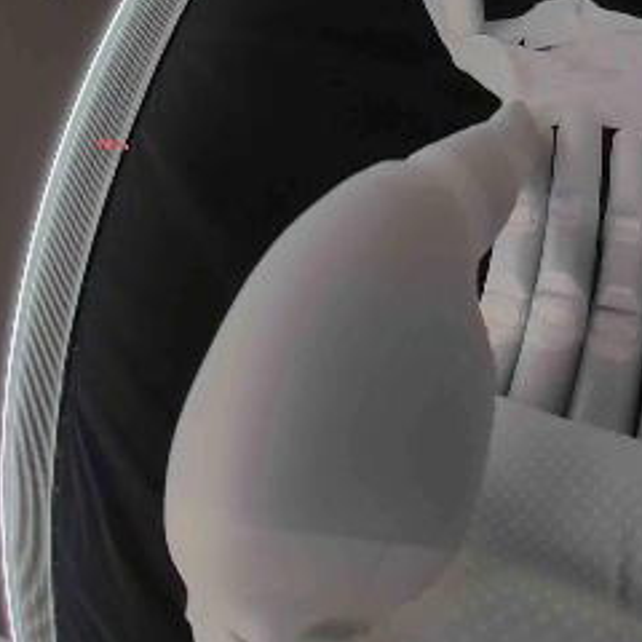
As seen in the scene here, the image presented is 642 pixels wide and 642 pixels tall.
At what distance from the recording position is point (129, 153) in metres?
1.151

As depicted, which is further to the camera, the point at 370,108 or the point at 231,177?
the point at 231,177

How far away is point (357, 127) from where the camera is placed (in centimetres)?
68.5

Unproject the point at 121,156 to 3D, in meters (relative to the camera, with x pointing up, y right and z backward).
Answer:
(0.417, -0.732, -1.181)

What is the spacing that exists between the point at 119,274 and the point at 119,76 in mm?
550

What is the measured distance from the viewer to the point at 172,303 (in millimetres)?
922

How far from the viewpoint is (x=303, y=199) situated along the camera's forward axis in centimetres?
73.2

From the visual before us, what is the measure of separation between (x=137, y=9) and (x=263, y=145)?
2.639 ft

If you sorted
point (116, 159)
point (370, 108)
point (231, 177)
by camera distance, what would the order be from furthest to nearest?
point (116, 159)
point (231, 177)
point (370, 108)

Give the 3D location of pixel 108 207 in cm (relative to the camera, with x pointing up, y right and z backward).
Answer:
(27.1, -75.7, -117.7)

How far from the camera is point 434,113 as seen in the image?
23.52 inches

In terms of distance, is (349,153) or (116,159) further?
(116,159)

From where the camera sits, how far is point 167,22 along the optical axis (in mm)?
1147

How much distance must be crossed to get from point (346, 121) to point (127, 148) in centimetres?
89.0

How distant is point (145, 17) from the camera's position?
1.091 m

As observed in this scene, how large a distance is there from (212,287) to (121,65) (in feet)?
2.675

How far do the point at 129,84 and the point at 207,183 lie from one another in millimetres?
590

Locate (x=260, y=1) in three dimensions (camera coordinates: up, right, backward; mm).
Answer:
(739, -227, -925)

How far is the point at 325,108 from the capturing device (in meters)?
0.736

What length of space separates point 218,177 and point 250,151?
0.353 feet

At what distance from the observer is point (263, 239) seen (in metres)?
0.778

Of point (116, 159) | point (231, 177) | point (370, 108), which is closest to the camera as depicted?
point (370, 108)
